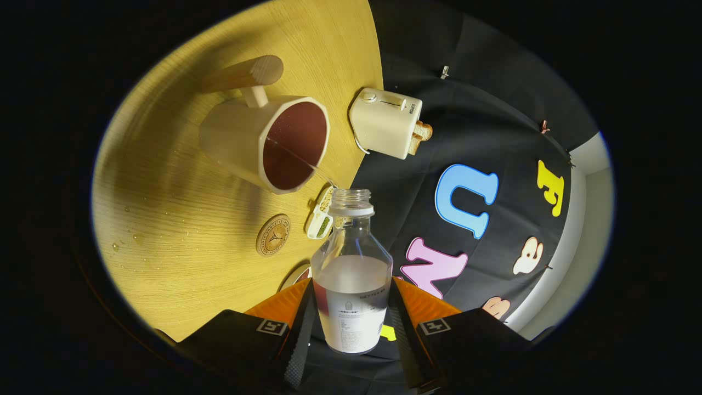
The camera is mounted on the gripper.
Estimate the distance from the camera to the cream cup at (263, 140). A rough figure will do.

0.08 meters

What distance is the spot at pixel (440, 292) from the camera at? A rough figure will do.

0.65 meters

How far does the camera sit from the round wooden coaster at (272, 234)? A rough figure will do.

0.28 meters

I'd like to know which is nearer the camera: the spot at pixel (492, 242) or the cream toaster at (386, 122).

the cream toaster at (386, 122)

Estimate, in the real 3D scene, the distance from the cream toaster at (386, 122) to the small divided dish at (321, 214). A rough figure will do.

0.29 meters

What is the depth value of the spot at pixel (219, 249)? A rough figure will do.

0.18 meters

